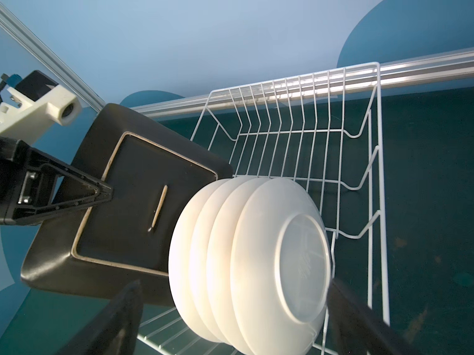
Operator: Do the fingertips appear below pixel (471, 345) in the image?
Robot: No.
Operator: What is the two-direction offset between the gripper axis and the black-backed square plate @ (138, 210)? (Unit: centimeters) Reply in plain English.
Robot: The sideways and vertical offset from the gripper's axis to the black-backed square plate @ (138, 210) is 10.8 centimeters to the left and 5.8 centimeters down.
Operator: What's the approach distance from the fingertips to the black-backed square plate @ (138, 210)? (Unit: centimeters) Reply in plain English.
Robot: For the fingertips to be even with the black-backed square plate @ (138, 210), the arm must advance 13.9 centimeters.
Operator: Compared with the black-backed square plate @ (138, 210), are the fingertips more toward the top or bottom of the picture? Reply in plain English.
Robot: The fingertips are closer to the bottom edge than the black-backed square plate @ (138, 210).
